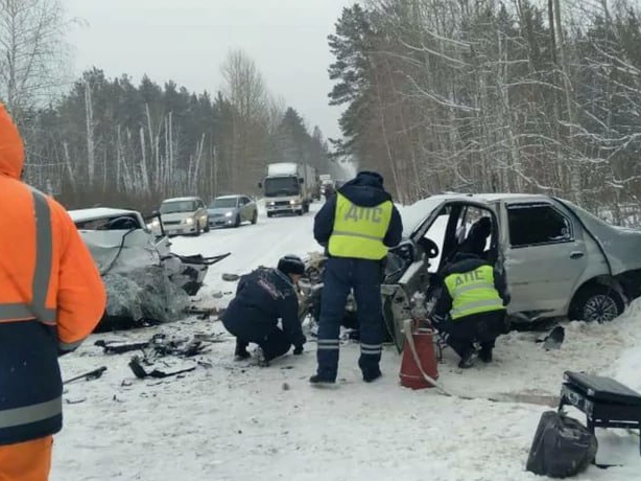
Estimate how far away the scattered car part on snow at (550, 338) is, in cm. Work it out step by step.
Edge pixels: (542, 346), (565, 330)
Actual span ~ 30.5 cm
Span in pixels = sqrt((565 - 542)**2 + (346 - 330)**2) = 28 px
Focal length ~ 660 px
Distance = focal length * actual span / span in pixels = 660 * 30.5 / 28 = 718.9 cm
